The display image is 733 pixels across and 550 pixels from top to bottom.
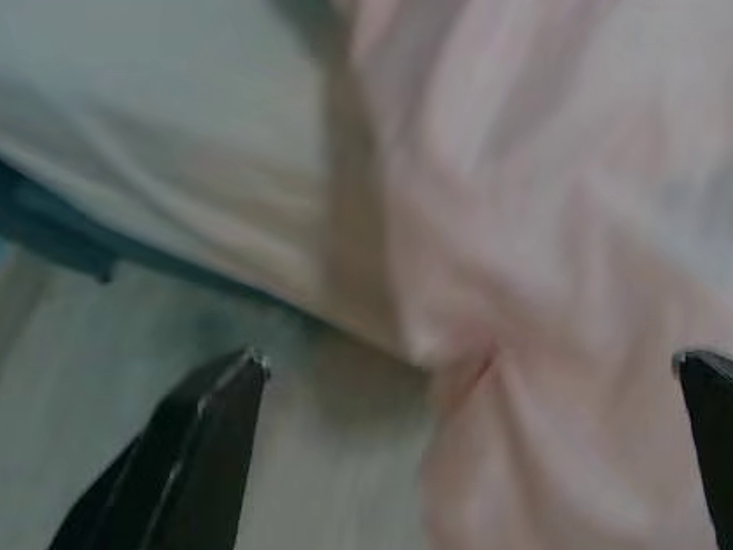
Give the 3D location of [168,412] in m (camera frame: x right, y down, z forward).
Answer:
(-0.024, 0.017, 0.089)

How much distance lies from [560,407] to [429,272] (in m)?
0.05

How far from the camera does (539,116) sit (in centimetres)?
18.9

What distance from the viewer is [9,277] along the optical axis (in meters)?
0.85

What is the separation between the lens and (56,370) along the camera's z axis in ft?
2.82

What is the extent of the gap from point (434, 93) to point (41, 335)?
2.607ft

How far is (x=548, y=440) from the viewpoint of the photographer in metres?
0.20

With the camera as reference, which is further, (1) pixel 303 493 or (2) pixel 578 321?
(1) pixel 303 493

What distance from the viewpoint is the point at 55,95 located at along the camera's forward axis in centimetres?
39.0

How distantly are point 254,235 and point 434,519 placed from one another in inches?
7.63

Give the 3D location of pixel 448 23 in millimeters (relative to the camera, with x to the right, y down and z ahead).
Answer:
(25, -77, 211)

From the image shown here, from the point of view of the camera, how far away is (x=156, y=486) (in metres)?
0.08

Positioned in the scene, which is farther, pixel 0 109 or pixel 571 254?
pixel 0 109

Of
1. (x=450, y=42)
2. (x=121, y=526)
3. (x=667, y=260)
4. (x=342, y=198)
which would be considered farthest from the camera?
(x=342, y=198)

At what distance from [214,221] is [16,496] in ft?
1.95

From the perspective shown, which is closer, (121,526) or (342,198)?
(121,526)

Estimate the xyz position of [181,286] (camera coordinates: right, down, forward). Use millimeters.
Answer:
(-220, 12, 860)

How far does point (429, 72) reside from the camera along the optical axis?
211mm

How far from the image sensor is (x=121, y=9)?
0.39m

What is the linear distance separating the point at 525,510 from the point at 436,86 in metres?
0.13

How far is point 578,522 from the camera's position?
0.20 metres

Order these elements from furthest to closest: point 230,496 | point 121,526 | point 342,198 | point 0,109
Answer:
point 0,109
point 342,198
point 230,496
point 121,526

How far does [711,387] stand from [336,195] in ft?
0.81
